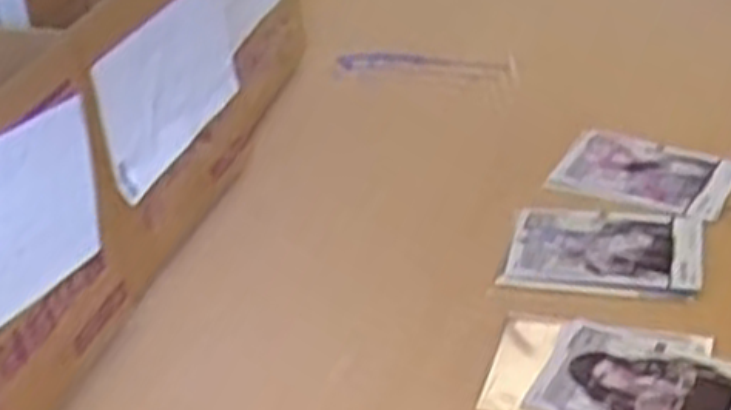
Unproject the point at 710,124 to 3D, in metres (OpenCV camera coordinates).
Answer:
(0.433, -0.101, 1.378)

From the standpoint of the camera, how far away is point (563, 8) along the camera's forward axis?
1321 mm

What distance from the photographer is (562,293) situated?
0.562 meters

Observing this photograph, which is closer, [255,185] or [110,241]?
[110,241]

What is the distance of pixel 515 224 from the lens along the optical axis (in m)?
0.622

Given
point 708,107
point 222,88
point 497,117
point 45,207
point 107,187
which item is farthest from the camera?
point 708,107

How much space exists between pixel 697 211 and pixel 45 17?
39.9cm

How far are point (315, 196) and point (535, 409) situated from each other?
0.704ft

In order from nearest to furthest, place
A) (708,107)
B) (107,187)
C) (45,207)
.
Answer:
1. (45,207)
2. (107,187)
3. (708,107)

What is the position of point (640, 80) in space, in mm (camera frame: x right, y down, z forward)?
(340, -153, 1358)

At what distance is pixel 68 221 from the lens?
501 mm

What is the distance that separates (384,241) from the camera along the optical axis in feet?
2.048

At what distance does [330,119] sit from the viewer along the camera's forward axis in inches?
29.34

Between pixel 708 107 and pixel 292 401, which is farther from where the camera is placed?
pixel 708 107

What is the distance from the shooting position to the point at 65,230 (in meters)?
0.498

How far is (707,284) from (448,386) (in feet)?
0.478

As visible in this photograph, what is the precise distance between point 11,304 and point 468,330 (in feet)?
0.691

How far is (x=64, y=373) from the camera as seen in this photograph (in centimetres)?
50.8

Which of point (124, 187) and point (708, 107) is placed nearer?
point (124, 187)

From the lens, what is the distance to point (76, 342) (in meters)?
0.517

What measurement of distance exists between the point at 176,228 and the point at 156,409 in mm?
114

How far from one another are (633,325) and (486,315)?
0.072 metres

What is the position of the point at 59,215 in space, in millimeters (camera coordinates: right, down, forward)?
(-131, 4, 494)
